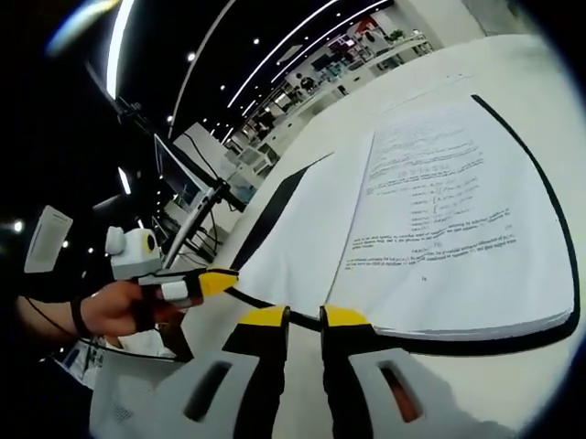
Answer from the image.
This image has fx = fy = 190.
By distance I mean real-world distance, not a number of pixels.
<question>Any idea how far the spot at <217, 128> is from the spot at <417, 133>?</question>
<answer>5.832 metres</answer>
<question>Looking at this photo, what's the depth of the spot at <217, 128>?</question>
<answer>4.738 metres</answer>
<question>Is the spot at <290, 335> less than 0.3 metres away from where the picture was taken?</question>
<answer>yes</answer>
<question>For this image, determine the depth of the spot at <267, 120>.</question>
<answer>4.517 metres</answer>
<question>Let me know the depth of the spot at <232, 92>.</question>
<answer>4.298 metres</answer>
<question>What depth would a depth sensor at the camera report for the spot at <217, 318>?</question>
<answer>0.284 metres</answer>
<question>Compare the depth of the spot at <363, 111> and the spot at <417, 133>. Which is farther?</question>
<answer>the spot at <363, 111></answer>
